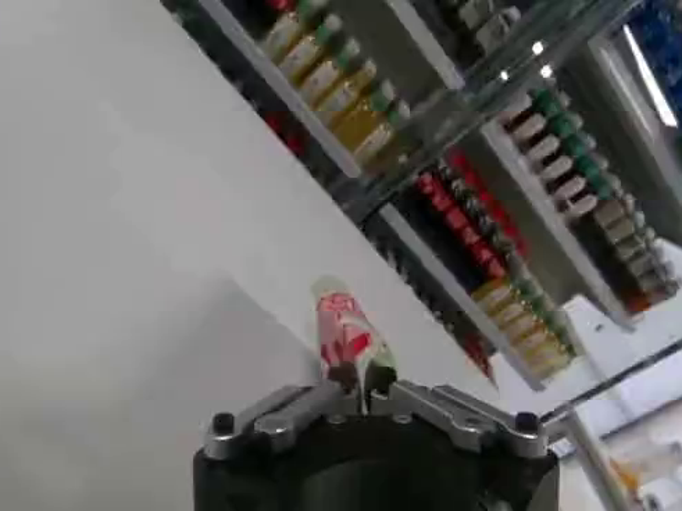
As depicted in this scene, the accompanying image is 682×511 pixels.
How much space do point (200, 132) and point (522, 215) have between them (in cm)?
149.2

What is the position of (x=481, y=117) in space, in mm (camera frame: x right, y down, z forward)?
(346, -341, 1141)

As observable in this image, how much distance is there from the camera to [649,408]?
2389 millimetres

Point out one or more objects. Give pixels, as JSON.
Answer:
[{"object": "fabric", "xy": [343, 331]}]

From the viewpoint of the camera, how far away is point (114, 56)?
0.343 metres

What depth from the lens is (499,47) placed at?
1.208 metres

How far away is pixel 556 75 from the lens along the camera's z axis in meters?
1.447

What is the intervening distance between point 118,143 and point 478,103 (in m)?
1.016

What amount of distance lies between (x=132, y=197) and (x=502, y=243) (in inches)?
51.06

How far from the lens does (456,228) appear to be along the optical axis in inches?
54.04

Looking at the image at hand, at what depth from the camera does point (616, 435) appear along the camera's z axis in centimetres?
244.1

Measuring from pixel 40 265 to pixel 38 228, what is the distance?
0.020m

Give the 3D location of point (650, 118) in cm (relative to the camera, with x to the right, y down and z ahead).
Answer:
(87.4, -38.6, 130.4)

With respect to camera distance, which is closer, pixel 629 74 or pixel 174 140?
pixel 174 140

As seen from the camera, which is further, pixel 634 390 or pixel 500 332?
pixel 634 390

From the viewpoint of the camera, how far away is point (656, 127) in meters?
1.316

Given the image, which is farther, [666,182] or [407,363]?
[666,182]

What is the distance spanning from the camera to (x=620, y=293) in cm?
152.8
